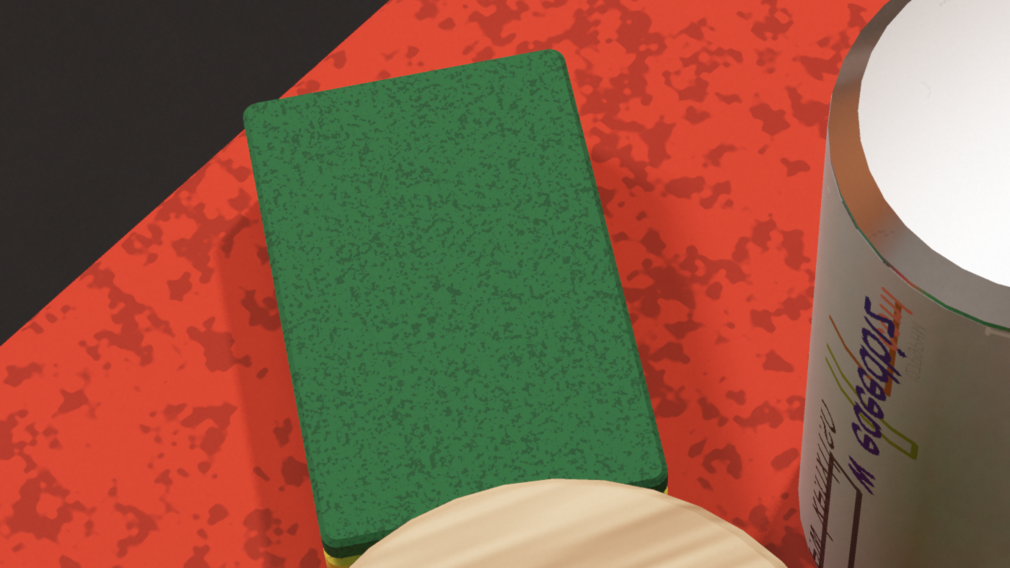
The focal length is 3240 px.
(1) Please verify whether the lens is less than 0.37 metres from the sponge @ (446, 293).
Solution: no
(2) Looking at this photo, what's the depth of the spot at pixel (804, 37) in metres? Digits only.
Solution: 0.607
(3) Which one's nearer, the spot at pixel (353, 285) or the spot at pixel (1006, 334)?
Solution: spot at pixel (1006, 334)
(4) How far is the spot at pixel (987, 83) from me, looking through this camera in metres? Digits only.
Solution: 0.454
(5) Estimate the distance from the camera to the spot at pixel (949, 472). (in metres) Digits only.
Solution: 0.479
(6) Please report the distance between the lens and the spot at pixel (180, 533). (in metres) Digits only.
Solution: 0.560
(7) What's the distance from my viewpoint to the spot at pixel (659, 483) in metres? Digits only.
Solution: 0.529
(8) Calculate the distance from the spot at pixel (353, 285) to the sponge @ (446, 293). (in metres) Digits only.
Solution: 0.016
